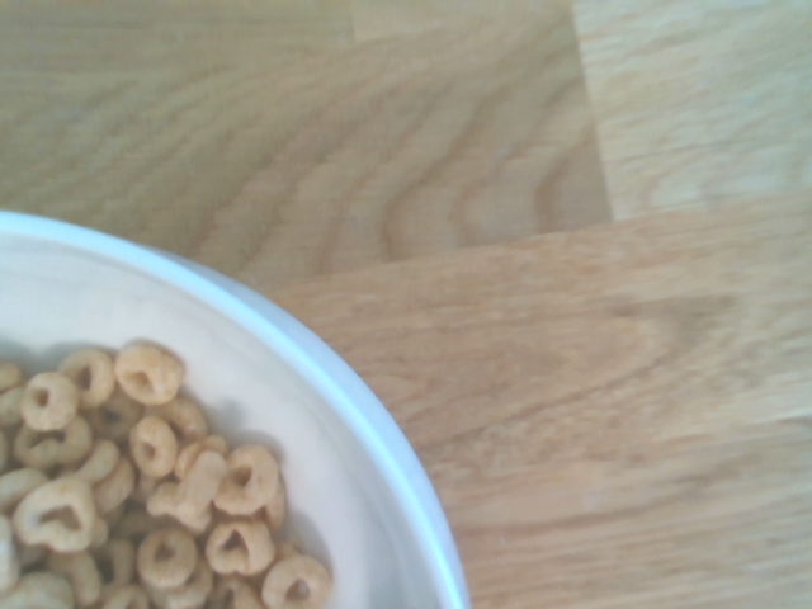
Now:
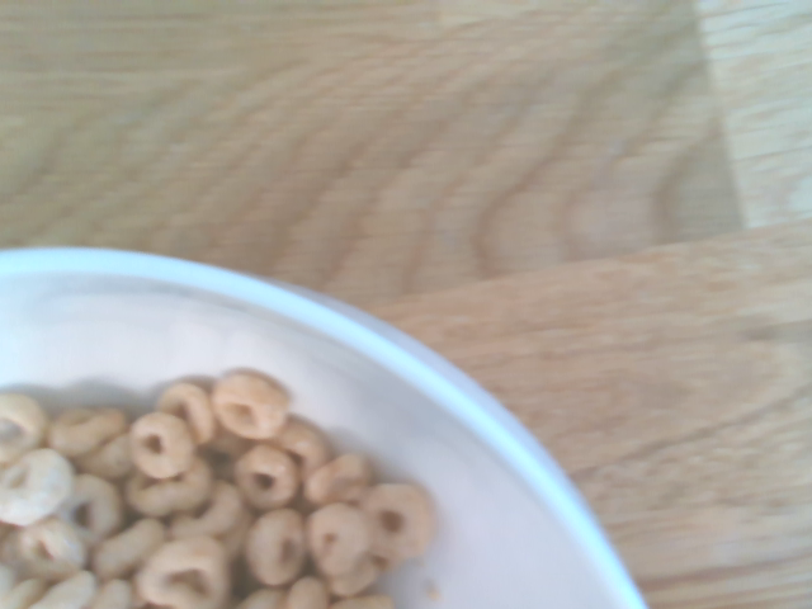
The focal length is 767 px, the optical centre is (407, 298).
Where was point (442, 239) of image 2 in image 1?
[352, 226]
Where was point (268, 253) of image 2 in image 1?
[196, 235]
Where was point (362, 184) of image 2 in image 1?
[282, 176]
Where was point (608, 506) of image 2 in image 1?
[494, 461]
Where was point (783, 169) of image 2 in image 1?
[645, 170]
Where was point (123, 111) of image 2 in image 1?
[65, 105]
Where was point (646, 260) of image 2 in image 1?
[529, 247]
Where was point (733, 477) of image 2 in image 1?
[601, 435]
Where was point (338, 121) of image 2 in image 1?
[261, 119]
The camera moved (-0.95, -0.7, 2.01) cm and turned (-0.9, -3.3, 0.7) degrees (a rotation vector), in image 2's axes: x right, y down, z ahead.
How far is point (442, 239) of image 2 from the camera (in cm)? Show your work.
In image 1: (352, 226)
Lens distortion: small
Corrected for the turn = (352, 226) rotated by (0.9, 3.3, -0.7) degrees = (395, 214)
Parallax in x = 395 - 442 = -47 px
Pixels from centre = 395 - 407 = -12 px
Depth = (focal length * move right - pixels from centre * move ahead) / parallax = (767 * (-0.95) - (-12) * 2.01) / (-47) = (-728.65 - (-24.12)) / (-47) = -704.53 / (-47) = 15.0 cm
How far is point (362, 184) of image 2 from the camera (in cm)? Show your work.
In image 1: (282, 176)
Lens distortion: small
Corrected for the turn = (282, 176) rotated by (0.9, 3.3, -0.7) degrees = (325, 166)
Parallax in x = 325 - 362 = -37 px
Pixels from centre = 325 - 407 = -82 px
Depth = (focal length * move right - pixels from centre * move ahead) / parallax = (767 * (-0.95) - (-82) * 2.01) / (-37) = (-728.65 - (-164.82)) / (-37) = -563.83 / (-37) = 15.2 cm
